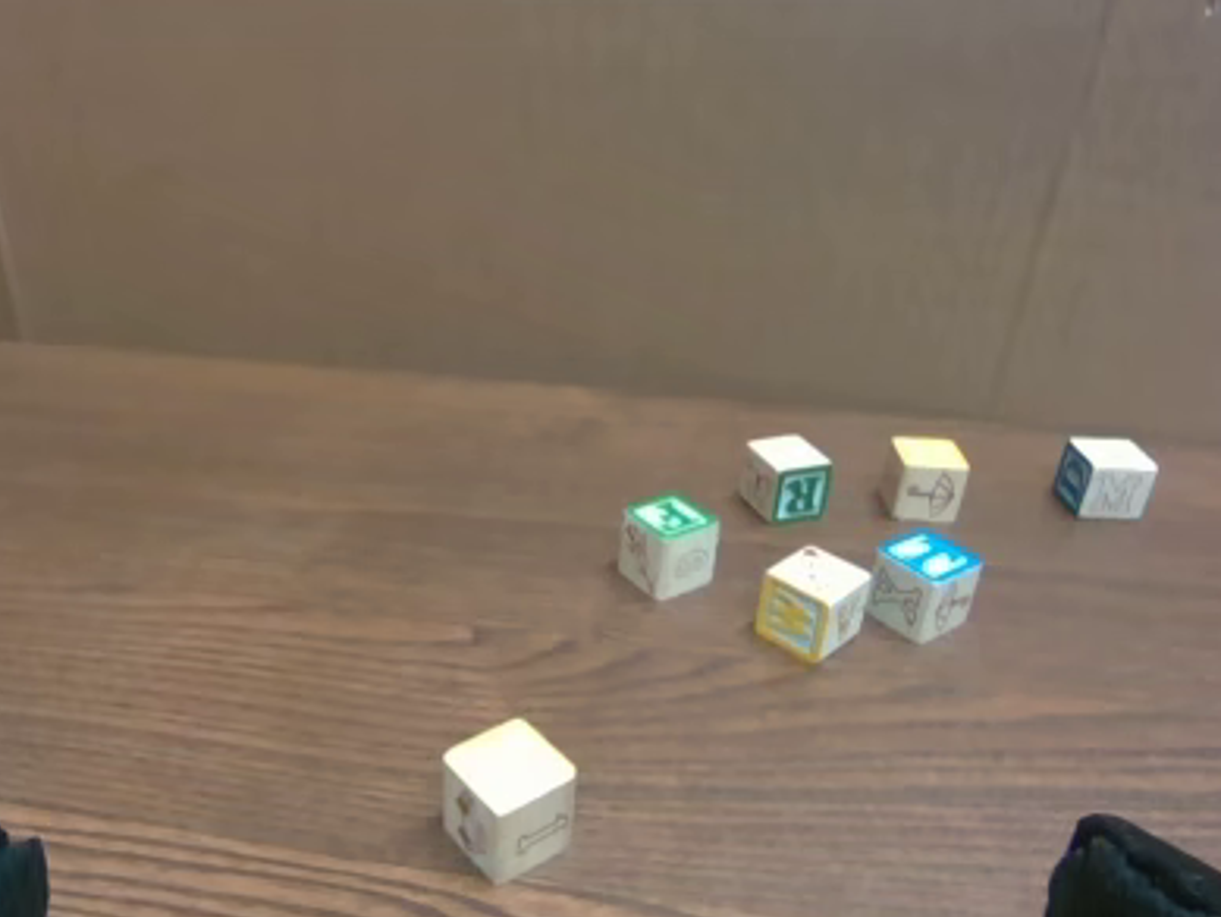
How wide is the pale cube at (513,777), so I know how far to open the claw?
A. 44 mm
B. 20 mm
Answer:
A.
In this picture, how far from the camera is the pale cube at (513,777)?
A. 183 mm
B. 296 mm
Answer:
B.
